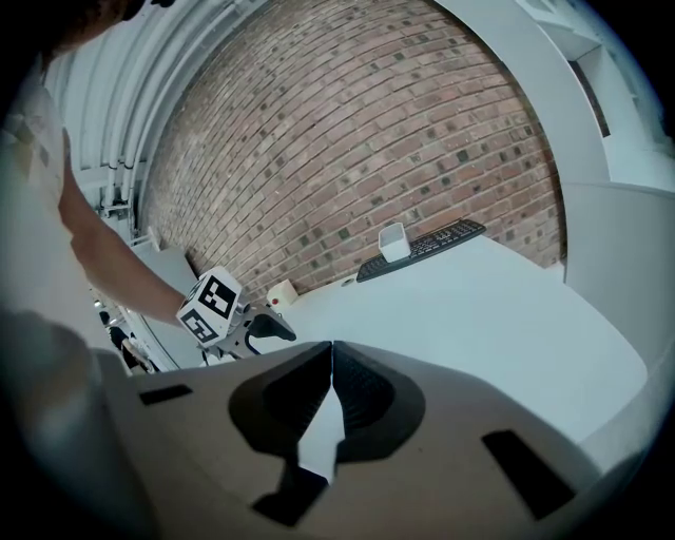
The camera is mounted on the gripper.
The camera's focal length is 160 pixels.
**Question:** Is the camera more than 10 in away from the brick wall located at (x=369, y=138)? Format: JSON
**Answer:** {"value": true}

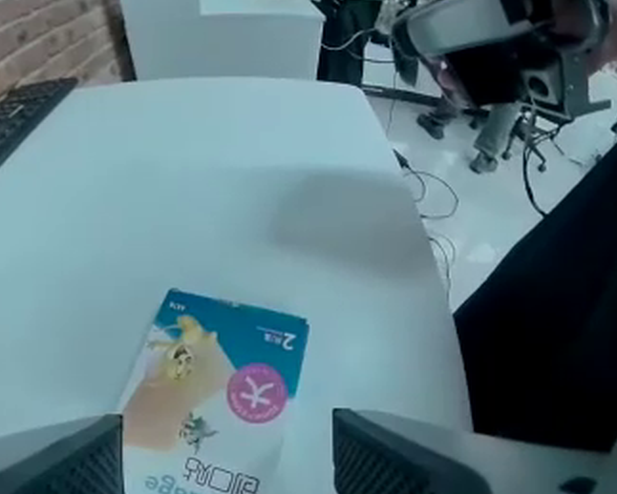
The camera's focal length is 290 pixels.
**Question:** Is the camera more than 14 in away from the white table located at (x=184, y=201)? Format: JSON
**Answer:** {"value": false}

